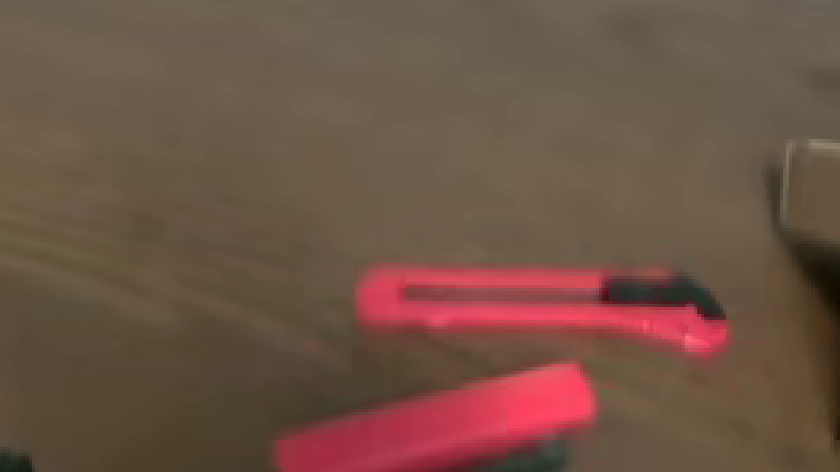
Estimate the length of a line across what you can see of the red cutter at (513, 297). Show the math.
Real size ≈ 14.5 cm
Edges: (360, 285), (723, 315)
Apparent size = sqrt((723 - 360)^2 + (315 - 285)^2) = 364 px
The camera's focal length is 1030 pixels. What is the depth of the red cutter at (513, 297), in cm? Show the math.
Distance = focal length * real size / apparent size = 1030 * 14.5 / 364 = 41.0 cm
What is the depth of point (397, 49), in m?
0.501
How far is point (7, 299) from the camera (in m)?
0.356
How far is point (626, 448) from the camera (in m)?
0.370
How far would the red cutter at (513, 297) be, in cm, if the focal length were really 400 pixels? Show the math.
Distance = focal length * real size / apparent size = 400 * 14.5 / 364 = 15.9 cm
